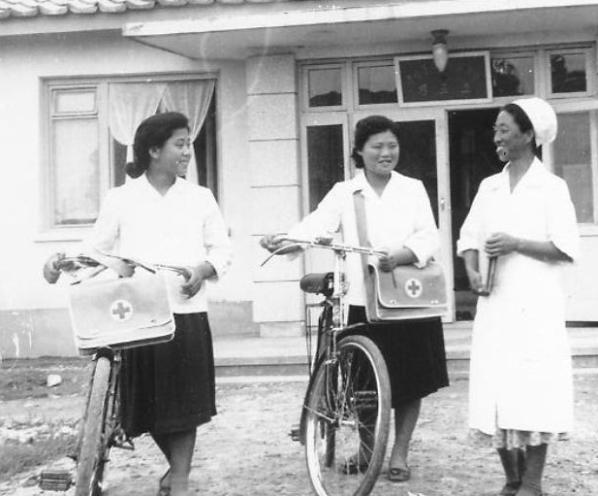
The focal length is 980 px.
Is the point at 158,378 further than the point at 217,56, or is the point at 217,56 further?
the point at 217,56

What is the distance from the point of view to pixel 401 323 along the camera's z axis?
476 centimetres

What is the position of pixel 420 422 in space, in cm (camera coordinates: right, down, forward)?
(79, 114, 643)

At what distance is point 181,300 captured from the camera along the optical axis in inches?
173

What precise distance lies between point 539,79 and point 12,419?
5.87m

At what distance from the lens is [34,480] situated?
5.19 metres

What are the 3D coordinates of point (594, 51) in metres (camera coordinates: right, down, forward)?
(2.91, -1.92, 9.50)

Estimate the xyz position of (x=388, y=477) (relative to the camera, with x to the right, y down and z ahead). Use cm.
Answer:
(45, 114, 492)

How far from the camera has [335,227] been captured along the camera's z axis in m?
4.84

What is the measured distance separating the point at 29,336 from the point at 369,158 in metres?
6.49

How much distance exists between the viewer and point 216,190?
1050 cm

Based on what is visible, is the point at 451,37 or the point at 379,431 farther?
the point at 451,37

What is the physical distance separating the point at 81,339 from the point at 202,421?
2.30 ft

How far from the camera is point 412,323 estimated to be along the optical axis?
4771 millimetres

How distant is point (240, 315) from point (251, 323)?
139mm

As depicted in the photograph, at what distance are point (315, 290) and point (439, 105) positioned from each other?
17.9 feet

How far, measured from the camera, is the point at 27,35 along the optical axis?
33.3ft

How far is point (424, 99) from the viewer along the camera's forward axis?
9835mm

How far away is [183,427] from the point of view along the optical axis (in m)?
4.35

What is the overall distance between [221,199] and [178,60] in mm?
1502

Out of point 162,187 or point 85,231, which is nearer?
point 162,187
